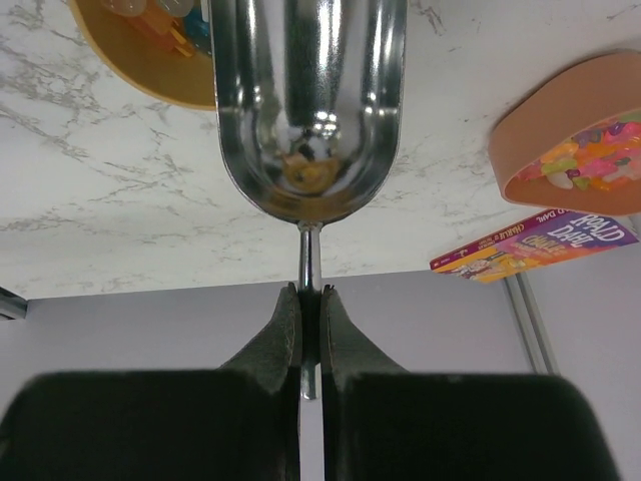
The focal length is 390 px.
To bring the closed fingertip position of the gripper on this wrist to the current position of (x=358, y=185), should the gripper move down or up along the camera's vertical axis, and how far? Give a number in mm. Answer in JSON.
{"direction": "up", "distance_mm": 40}

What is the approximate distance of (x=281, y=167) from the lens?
130 mm

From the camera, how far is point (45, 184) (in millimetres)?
260

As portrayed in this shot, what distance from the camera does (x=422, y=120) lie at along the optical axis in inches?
9.79

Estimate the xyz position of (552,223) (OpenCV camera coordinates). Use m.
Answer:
(0.247, -0.019, 0.411)

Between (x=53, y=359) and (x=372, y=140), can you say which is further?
(x=53, y=359)

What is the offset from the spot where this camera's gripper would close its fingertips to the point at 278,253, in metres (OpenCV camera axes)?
(-0.041, -0.008, 0.275)

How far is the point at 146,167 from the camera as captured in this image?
258 mm

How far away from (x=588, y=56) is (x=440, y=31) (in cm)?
9.5

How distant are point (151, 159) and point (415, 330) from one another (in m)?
0.453

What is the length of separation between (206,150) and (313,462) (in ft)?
1.383

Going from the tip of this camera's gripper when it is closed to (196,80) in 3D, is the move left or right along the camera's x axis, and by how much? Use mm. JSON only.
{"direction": "left", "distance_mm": 47}

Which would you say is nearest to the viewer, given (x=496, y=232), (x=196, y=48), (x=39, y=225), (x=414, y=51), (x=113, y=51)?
(x=113, y=51)

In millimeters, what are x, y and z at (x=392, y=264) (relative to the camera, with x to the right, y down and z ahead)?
(95, 29, 511)

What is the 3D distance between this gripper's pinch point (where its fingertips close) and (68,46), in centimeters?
15.3

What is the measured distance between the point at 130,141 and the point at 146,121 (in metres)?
0.022

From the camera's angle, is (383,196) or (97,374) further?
(383,196)

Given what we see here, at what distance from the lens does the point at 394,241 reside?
0.435 metres

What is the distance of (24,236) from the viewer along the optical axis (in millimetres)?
323

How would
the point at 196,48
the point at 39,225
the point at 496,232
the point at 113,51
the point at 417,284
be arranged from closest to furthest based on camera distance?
the point at 113,51 → the point at 196,48 → the point at 39,225 → the point at 496,232 → the point at 417,284

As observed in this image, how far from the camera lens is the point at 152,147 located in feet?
0.788

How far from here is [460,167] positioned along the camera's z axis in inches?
12.14

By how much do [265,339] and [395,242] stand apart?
0.359m

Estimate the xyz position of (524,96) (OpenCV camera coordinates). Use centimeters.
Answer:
(12.7, -8.9, 23.9)

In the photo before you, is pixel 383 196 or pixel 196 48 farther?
pixel 383 196

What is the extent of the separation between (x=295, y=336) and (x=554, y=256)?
0.504m

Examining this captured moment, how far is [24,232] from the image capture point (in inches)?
12.43
